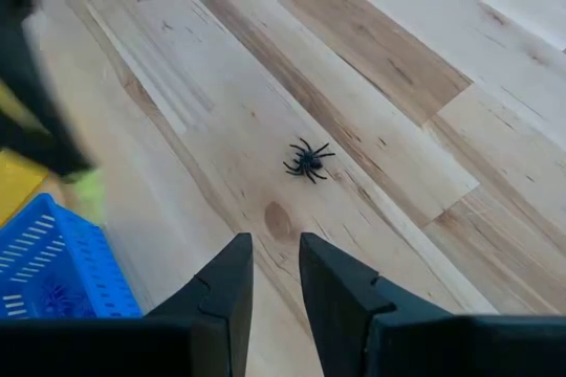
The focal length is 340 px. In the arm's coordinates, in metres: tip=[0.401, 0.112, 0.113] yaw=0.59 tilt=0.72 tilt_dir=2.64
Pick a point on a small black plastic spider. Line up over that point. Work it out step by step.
Small black plastic spider: at (309, 163)
Where the gripper would land: (334, 263)
Offset right in the picture ≈ -0.012 m
Offset up in the picture ≈ 0.067 m
Picture right, in the arm's axes = (cos(yaw), sin(yaw)) = (cos(0.59), sin(0.59)) = (0.831, 0.556)
Picture up, in the arm's axes = (-sin(yaw), cos(yaw)) = (-0.556, 0.831)
Move = offset right · picture right + offset up · picture up = -0.012 · (0.831, 0.556) + 0.067 · (-0.556, 0.831) = (-0.047, 0.049) m
Goal = tip + move = (0.401, 0.112) + (-0.047, 0.049) = (0.354, 0.161) m
Length of the move = √((-0.047)² + 0.049²) = 0.068 m
Lined up already (within 0.02 m)? 0.068 ≥ 0.02, so no
